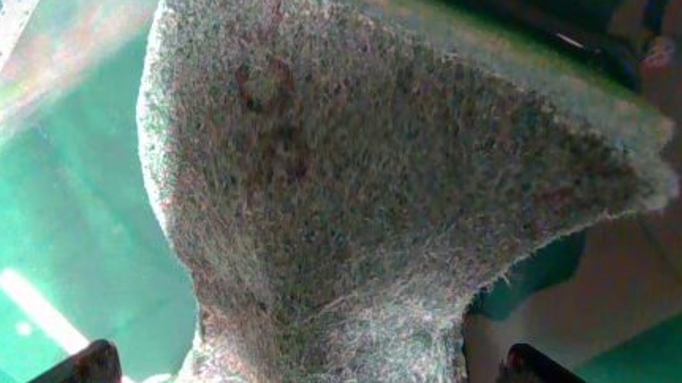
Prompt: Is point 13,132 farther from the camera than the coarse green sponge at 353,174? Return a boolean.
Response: true

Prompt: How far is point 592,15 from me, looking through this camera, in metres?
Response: The camera is 0.081 metres from point 592,15.

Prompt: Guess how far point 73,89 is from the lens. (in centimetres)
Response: 10.0 centimetres.

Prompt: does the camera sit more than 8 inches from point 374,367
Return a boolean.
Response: false

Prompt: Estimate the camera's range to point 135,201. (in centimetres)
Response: 11.0 centimetres.

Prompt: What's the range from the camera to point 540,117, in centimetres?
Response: About 5.7 centimetres.

